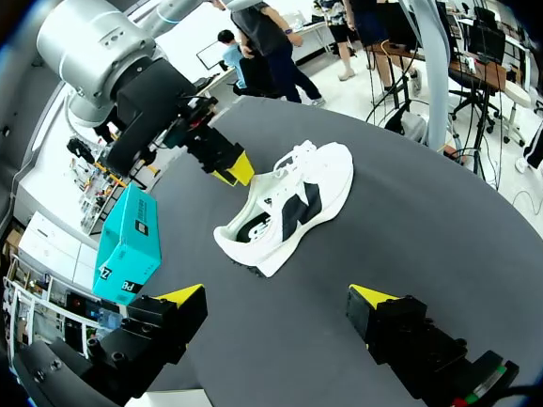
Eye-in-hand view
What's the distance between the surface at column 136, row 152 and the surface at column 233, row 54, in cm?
225.1

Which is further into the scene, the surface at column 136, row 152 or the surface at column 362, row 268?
surface at column 362, row 268

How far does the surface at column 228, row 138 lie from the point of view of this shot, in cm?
73.6

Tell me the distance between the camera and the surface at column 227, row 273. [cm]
38.6

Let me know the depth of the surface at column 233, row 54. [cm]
169.5

